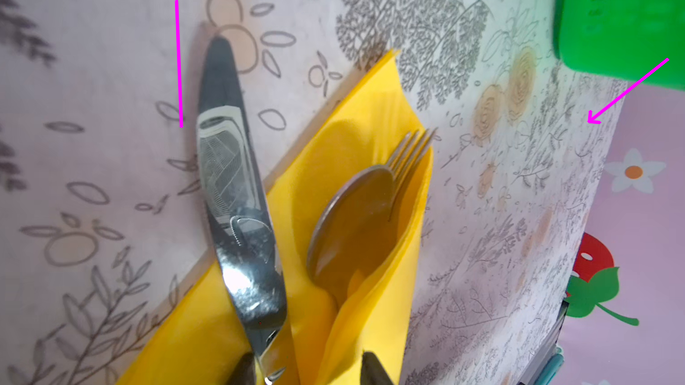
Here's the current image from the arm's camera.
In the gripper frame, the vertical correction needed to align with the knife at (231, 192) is 5 centimeters up.
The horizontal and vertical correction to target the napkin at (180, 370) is 3 centimeters to the left and 2 centimeters up.
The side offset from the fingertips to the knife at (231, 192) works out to 2 centimeters to the left.
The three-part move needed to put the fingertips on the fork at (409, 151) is 4 centimeters to the right, 5 centimeters up and 5 centimeters forward.
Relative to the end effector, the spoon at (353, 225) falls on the right.
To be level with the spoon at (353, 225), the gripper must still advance 3 centimeters.
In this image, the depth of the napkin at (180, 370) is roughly 8 centimeters.
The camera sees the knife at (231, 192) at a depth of 8 centimeters.
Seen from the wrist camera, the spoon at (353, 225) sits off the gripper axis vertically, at 3 centimeters up.
